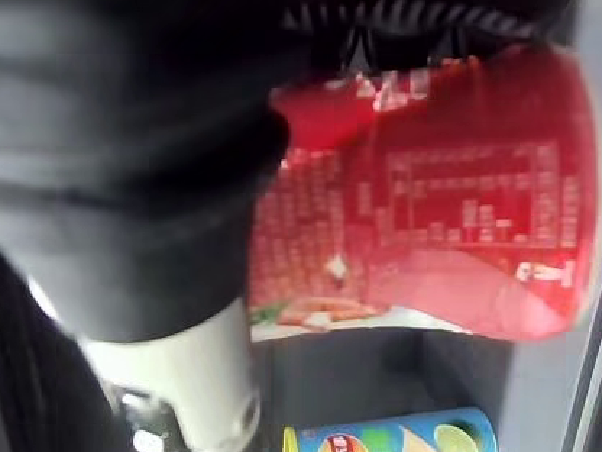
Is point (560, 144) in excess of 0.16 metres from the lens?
No
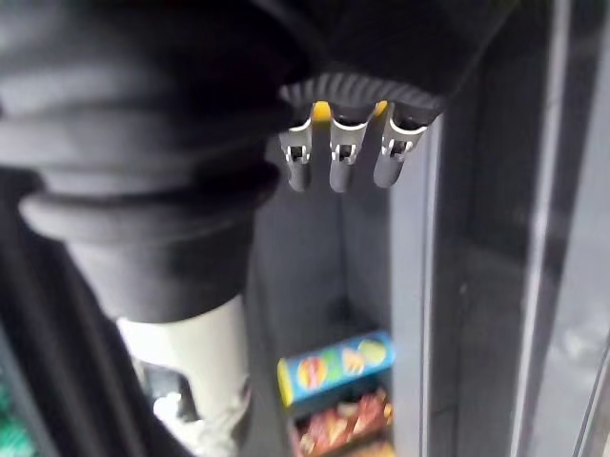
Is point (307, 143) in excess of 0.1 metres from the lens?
Yes
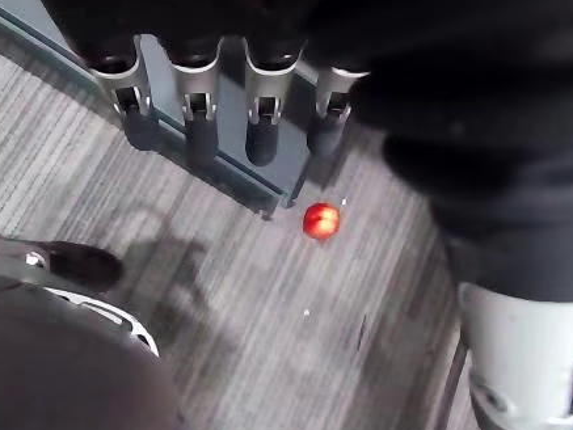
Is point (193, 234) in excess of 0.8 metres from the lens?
No
